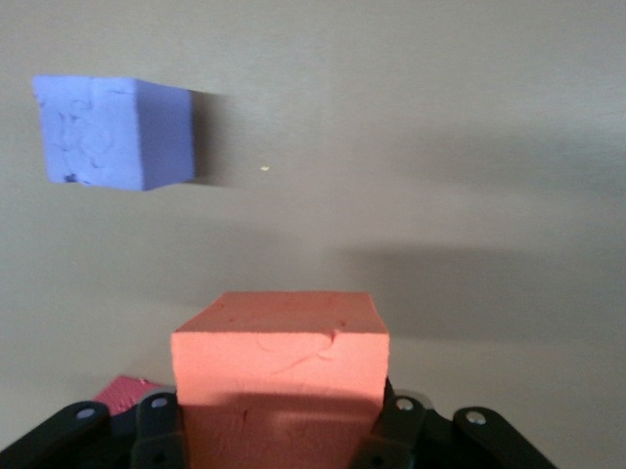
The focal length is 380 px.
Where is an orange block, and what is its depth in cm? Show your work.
Location: (281, 371)
Edges: (176, 380), (384, 380)
Apparent size = 384 - 176 = 208 px
Physical size ≈ 5.9 cm
Distance = focal length · physical size / apparent size = 380 · 5.9 / 208 = 10.8 cm
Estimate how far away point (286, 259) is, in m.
0.264
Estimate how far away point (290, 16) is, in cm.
22.0
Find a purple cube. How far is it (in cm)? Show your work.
Location: (115, 132)
Edges: (113, 77), (113, 188)
Apparent size = 188 - 77 = 111 px
Physical size ≈ 5.7 cm
Distance = focal length · physical size / apparent size = 380 · 5.7 / 111 = 19.5 cm
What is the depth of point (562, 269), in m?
0.231
